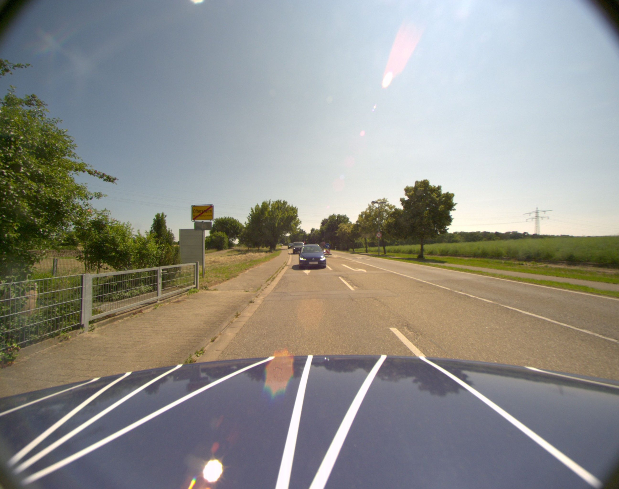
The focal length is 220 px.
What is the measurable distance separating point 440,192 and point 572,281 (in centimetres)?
1608

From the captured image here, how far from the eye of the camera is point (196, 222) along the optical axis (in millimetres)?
8897

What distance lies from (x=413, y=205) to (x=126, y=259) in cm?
2512

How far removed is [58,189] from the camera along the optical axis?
339cm

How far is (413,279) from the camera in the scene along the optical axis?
375 inches

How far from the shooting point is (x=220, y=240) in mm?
69531

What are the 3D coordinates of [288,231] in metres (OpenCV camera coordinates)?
(-5.79, -3.88, 55.71)

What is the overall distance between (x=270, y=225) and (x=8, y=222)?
4983 cm

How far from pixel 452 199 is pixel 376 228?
10772 mm

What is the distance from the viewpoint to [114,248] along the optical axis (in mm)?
5741

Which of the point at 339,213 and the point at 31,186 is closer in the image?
the point at 31,186

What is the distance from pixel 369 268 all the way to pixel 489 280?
6.39 metres

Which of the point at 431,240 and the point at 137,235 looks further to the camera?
the point at 431,240

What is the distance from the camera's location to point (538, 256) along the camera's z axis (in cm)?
1775

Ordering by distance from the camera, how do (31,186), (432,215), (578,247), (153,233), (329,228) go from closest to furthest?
(31,186)
(153,233)
(578,247)
(432,215)
(329,228)

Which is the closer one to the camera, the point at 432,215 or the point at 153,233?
the point at 153,233

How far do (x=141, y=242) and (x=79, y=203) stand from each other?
3.20 meters

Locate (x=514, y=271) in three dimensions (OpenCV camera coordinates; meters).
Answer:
(12.92, 1.56, 13.75)

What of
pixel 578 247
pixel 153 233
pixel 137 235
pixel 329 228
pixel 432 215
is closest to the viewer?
pixel 137 235

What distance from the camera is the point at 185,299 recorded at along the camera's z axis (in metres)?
6.59

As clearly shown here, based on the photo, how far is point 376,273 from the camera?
11372 mm

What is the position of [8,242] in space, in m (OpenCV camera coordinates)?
(-3.98, -0.06, 2.87)

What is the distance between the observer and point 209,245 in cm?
6822
